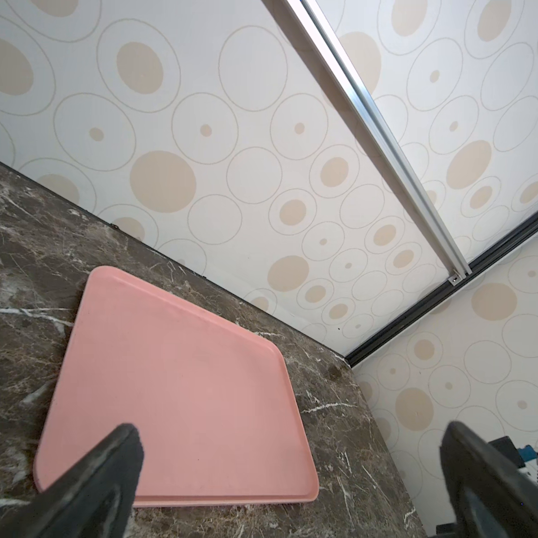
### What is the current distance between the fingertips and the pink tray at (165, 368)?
13.6 inches

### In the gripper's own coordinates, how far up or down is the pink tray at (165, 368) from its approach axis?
down by 7.7 inches

